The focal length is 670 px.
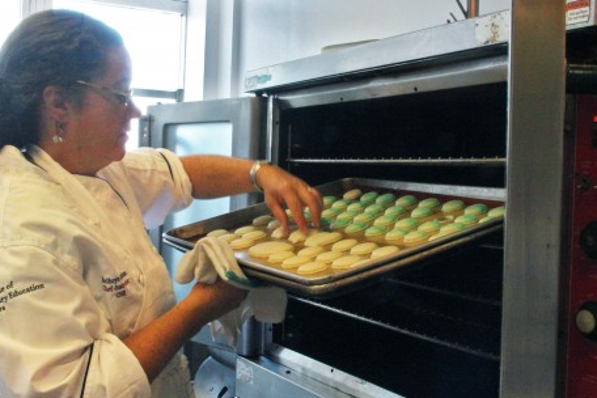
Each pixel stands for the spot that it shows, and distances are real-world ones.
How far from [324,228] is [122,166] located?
0.53 metres

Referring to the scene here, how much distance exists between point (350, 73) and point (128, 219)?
602mm

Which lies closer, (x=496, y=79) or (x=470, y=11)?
(x=496, y=79)

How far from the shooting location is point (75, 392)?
1.14 m

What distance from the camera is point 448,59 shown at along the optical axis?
4.23ft

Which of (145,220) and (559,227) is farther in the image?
(145,220)

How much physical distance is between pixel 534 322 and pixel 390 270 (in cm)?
35

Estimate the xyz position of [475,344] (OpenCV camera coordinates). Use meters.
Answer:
(0.40, 0.33, 1.50)

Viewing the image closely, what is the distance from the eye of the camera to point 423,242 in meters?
1.26

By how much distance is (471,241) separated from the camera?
117 centimetres

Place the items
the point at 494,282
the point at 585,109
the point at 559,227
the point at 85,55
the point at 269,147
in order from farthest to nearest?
1. the point at 269,147
2. the point at 494,282
3. the point at 85,55
4. the point at 585,109
5. the point at 559,227

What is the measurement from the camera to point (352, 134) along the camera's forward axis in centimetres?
192

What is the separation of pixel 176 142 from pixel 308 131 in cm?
99

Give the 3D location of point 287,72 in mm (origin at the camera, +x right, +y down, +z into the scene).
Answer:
(-30, -337, 1779)

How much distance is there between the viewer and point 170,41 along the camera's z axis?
184 inches

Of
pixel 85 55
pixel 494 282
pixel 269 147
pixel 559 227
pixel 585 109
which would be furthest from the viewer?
pixel 269 147

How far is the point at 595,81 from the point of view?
88cm

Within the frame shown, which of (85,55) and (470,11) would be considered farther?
(470,11)

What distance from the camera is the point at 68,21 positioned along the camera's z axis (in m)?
1.32

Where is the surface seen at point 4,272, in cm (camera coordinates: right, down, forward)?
(-50, 13, 113)

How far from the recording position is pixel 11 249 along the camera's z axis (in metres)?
1.15

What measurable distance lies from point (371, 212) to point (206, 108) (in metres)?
0.99

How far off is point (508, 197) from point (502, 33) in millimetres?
418
